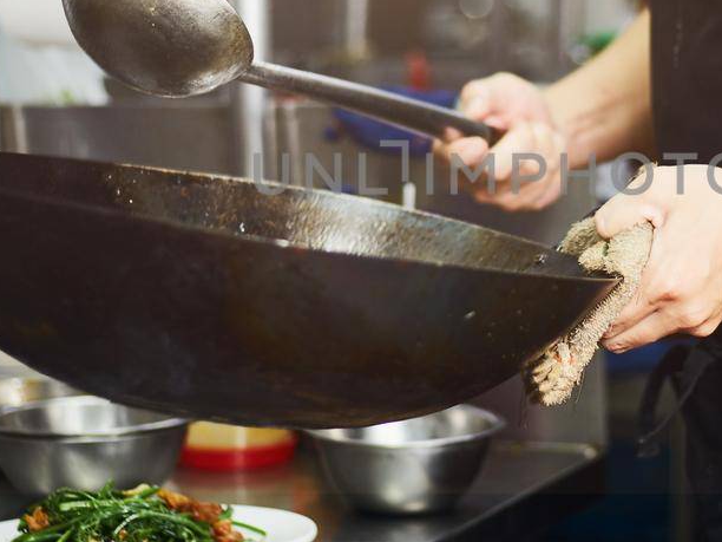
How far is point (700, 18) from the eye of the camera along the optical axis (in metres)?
1.27

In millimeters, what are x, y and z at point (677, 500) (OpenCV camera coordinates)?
(431, 312, 2294)

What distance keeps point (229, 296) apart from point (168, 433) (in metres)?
0.65

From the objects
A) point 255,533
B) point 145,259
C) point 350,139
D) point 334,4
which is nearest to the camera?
point 145,259

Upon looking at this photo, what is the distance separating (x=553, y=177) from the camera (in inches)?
59.8

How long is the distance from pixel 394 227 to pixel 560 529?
2.01 metres

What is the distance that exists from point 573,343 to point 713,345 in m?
0.35

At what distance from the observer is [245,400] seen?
3.05 feet

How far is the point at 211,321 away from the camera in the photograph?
870 mm

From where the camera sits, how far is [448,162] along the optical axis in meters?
1.65

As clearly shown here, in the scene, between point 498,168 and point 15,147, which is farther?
point 15,147

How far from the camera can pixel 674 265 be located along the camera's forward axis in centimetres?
95

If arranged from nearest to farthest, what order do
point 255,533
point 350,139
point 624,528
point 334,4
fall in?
point 255,533, point 350,139, point 624,528, point 334,4

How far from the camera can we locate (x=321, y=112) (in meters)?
1.95

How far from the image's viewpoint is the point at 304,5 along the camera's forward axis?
4363 mm

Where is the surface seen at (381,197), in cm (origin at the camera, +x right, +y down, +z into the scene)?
(2, -8, 188)

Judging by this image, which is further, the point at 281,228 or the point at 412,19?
the point at 412,19

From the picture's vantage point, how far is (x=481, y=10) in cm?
543

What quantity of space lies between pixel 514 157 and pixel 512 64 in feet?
7.60

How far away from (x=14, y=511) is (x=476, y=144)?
0.51 m

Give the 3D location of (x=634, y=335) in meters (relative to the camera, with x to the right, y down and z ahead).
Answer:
(0.16, 0.04, 0.98)

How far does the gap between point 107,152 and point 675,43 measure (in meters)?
0.86
